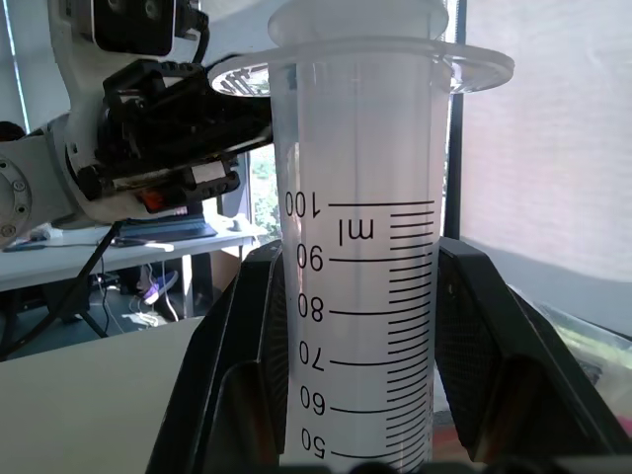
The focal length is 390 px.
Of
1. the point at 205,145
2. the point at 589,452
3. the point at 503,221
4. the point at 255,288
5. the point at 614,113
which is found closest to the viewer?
the point at 589,452

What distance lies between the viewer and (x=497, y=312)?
65 millimetres

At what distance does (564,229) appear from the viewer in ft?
2.406

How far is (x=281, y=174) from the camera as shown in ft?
0.262

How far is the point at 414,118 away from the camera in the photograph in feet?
0.237

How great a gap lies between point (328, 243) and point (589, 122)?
76.0 centimetres

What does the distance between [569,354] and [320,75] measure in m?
0.063

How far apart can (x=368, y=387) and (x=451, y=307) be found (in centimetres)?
2.4

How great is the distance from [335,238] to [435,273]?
2.4 centimetres

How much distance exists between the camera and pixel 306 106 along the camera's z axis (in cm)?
7.4

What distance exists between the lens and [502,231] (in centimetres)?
86.1

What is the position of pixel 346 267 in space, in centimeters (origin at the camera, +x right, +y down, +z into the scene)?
(0.7, 0.6, 7.5)

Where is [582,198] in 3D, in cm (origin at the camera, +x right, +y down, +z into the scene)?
(48.2, -6.7, 68.9)

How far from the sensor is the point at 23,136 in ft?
0.672

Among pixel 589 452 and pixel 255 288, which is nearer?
pixel 589 452

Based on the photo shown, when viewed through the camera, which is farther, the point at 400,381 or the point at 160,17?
the point at 160,17

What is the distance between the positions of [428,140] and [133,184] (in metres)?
0.125

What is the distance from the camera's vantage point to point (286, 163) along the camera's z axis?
0.078m

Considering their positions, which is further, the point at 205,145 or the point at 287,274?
the point at 205,145

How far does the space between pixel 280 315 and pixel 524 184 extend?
83.8 centimetres

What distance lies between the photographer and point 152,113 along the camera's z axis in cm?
13.9

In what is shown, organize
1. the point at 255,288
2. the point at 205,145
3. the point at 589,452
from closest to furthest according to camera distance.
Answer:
the point at 589,452 < the point at 255,288 < the point at 205,145

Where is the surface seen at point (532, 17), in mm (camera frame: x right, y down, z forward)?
(400, -397, 698)
